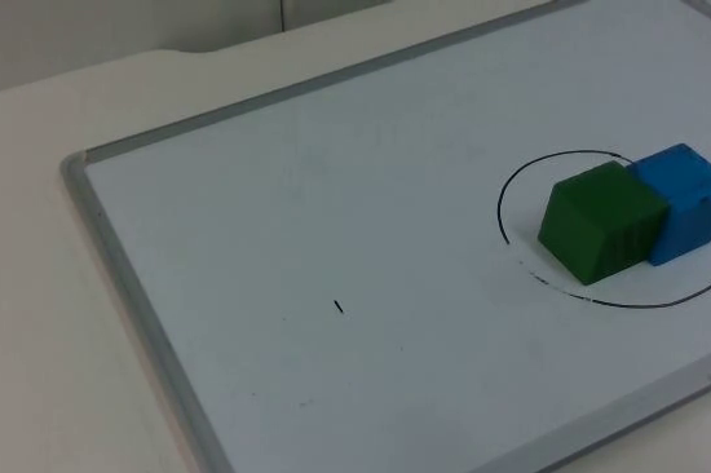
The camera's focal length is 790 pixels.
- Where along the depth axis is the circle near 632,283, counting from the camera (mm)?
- It's roughly 510 millimetres from the lens.
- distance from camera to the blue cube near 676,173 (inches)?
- 19.7 inches or so.
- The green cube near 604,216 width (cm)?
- About 7.5 centimetres.
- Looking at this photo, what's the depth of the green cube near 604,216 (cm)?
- Roughly 48.0 centimetres.
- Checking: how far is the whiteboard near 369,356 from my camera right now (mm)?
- Roughly 482 millimetres from the viewpoint.
